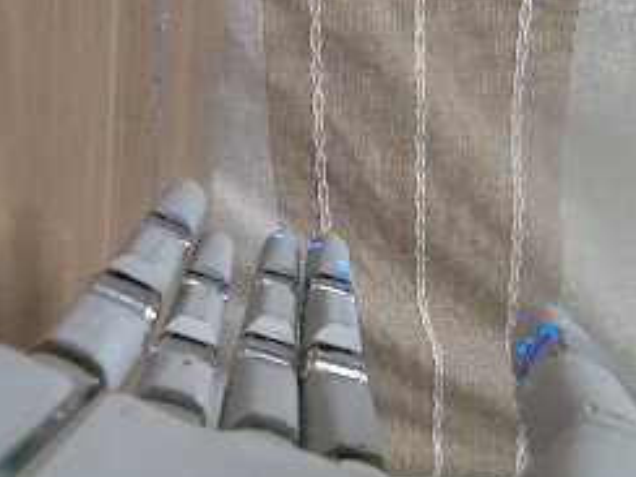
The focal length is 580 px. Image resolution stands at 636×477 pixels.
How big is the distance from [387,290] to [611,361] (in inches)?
11.27

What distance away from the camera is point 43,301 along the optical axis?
0.214 metres

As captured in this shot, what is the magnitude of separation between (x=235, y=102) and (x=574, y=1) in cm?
35.1

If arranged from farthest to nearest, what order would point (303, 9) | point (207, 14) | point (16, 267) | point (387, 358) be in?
point (387, 358) → point (303, 9) → point (207, 14) → point (16, 267)

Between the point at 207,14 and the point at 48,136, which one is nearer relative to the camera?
the point at 48,136

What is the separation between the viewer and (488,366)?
691mm

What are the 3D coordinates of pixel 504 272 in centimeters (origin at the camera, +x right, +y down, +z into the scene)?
(21.2, 3.8, 66.5)

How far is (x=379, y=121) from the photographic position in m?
0.622

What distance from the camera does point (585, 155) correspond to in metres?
0.638

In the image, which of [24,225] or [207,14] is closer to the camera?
[24,225]

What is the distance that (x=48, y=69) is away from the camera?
0.203 metres

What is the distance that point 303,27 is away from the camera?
0.598 metres

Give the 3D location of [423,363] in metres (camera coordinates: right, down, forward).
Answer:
(0.124, 0.137, 0.676)

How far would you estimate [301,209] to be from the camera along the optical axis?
64.7cm

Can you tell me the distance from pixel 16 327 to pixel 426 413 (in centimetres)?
57.9

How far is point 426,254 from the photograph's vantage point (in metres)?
0.661

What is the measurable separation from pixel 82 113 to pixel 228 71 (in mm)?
385

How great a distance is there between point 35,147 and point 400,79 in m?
0.466

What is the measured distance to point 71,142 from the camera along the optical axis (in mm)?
230

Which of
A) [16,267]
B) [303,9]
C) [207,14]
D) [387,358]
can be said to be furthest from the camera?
[387,358]

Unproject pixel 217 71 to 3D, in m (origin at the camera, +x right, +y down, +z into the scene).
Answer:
(-0.094, -0.142, 0.558)

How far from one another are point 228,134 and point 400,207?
0.651ft
